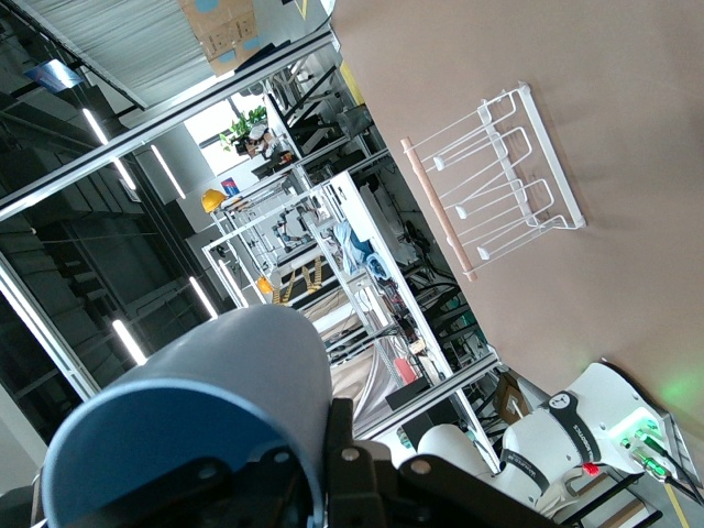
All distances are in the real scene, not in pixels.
Please estimate how far the point at (427, 33) lies from the point at (508, 215). -> 36.2cm
How far does the camera sit from the point at (571, 378)? -> Somewhere near 96.2cm.
How far would I have to move to get from the point at (381, 85) to the point at (495, 221) in a straight line? -> approx 51.2cm
Work out how far the point at (381, 85) is from the camera's viewpoint. -> 110.2cm, roughly.
From this vantage point, how far off is the point at (427, 33)? -> Maybe 76.5cm.
What's the distance between the point at (571, 378) and the point at (571, 306)? -> Close to 26.4cm.
How much extra depth does the point at (495, 221) have over the point at (257, 492)? -> 73.4cm behind.
How far does the camera sit from the point at (508, 215)? -> 79.4cm from the camera.
